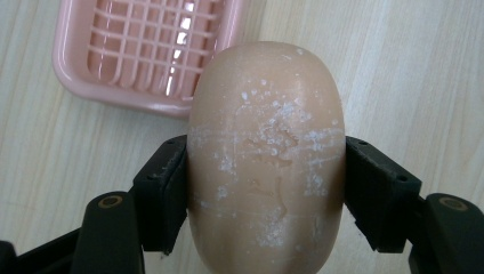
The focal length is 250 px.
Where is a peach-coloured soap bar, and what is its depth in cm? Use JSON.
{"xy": [266, 131], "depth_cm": 7.3}
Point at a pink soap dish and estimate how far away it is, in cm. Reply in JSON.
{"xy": [136, 47], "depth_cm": 13.8}
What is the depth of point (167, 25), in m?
0.139
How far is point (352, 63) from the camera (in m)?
0.148
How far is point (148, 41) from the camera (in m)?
0.138
